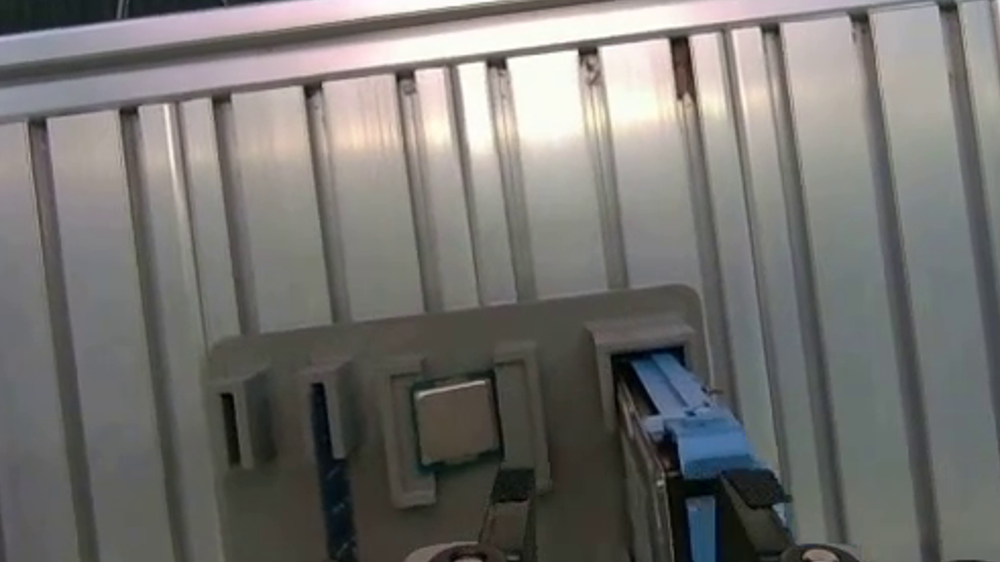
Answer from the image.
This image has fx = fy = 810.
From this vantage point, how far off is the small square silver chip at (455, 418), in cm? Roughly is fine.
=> about 33 cm
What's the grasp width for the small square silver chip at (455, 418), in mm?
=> about 33 mm
